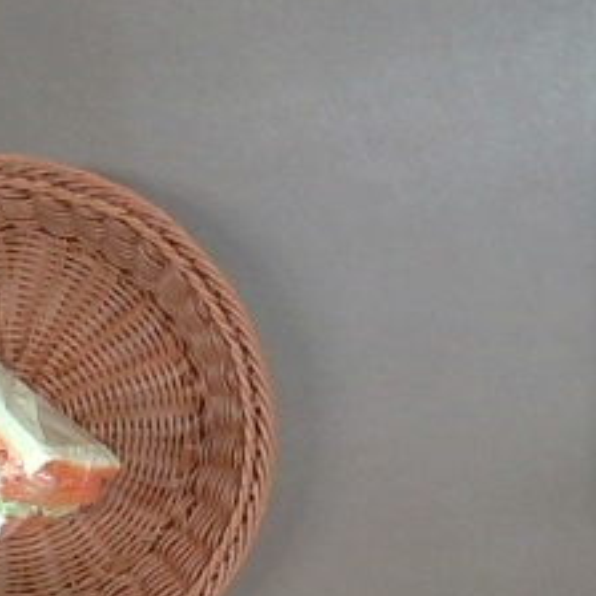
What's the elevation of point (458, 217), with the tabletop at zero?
roughly 0.0 centimetres
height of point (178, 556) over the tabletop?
roughly 3.3 centimetres
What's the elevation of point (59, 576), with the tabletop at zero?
roughly 1.5 centimetres
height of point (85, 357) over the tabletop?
roughly 1.8 centimetres
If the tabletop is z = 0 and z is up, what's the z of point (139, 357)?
roughly 1.6 centimetres
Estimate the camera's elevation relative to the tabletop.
roughly 59.1 centimetres
